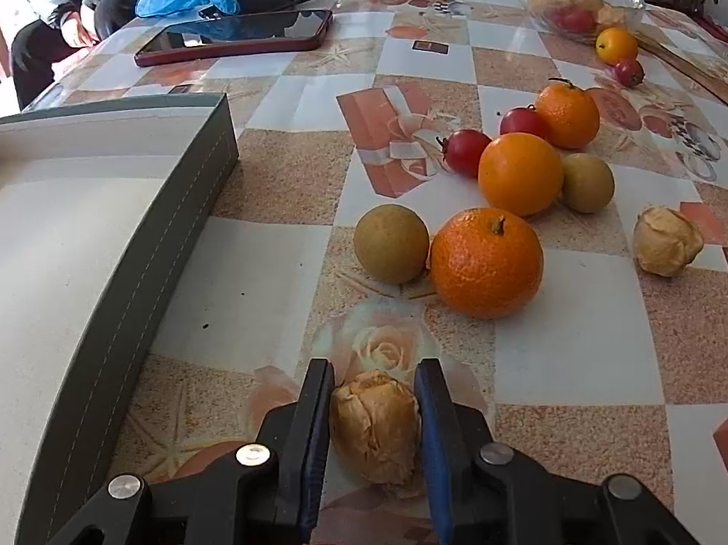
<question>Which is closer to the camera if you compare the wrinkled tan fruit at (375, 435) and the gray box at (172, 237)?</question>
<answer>the wrinkled tan fruit</answer>
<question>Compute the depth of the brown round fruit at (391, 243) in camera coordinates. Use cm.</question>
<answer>13.7 centimetres</answer>
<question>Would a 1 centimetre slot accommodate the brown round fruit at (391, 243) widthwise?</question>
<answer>no</answer>
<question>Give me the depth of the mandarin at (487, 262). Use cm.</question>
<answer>12.3 centimetres</answer>
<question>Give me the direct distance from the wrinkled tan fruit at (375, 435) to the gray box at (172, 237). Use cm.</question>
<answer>9.8 centimetres</answer>
